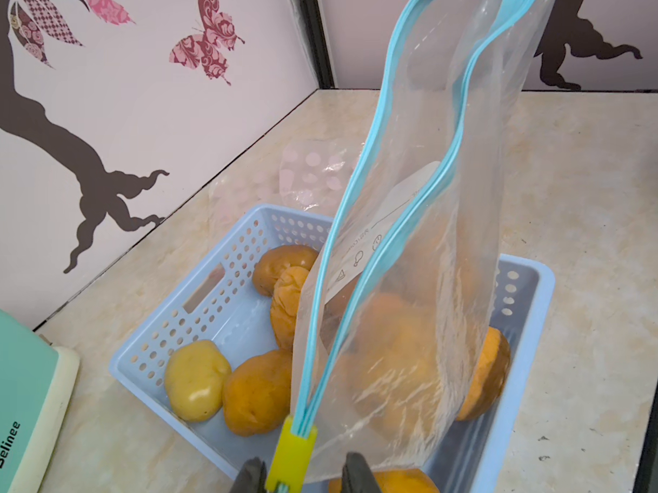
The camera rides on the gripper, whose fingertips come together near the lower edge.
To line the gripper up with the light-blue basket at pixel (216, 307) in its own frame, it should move 10.1 centimetres to the left and 14.9 centimetres down.
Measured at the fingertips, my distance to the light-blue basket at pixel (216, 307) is 36.7 centimetres.
